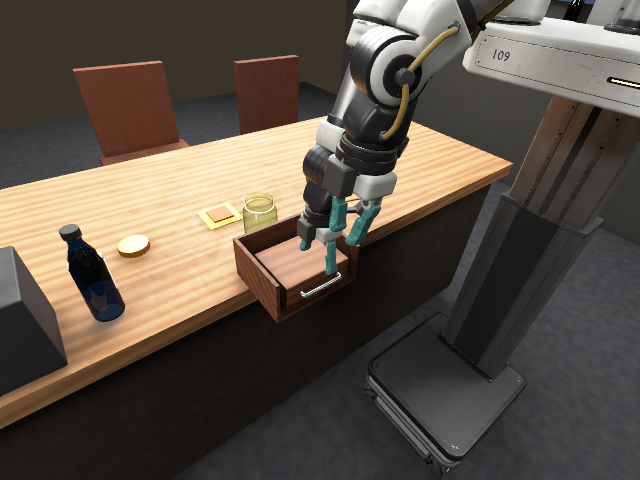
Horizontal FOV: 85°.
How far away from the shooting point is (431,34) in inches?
12.03

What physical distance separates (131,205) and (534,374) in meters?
1.737

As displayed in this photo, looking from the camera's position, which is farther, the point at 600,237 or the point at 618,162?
the point at 600,237

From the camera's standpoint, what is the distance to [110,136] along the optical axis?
6.301 feet

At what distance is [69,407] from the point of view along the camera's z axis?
27.75 inches

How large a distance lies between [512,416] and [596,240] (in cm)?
160.8

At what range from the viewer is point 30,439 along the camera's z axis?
0.687 m

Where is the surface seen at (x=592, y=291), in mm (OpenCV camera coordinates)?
(1533, 290, 1969)

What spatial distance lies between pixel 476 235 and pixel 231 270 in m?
1.938

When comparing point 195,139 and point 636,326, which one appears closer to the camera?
point 636,326

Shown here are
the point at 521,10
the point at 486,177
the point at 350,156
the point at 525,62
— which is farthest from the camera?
the point at 486,177

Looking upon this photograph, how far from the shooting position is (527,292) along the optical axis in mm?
1007

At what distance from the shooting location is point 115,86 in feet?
5.951

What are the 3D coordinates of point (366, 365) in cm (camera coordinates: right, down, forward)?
(20.4, 55.2, 153.9)

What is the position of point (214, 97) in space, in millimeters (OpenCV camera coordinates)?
(-1280, -1728, 4245)

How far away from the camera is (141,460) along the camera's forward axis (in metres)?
0.954

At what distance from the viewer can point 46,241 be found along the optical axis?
0.902 m

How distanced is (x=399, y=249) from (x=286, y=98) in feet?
4.865

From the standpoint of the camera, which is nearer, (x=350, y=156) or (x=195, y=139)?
(x=350, y=156)

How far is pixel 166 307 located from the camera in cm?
75.6

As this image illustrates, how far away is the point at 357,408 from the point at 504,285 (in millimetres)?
748

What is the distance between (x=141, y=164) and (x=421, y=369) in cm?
124.3

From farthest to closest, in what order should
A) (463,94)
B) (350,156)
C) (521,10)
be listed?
(463,94), (521,10), (350,156)
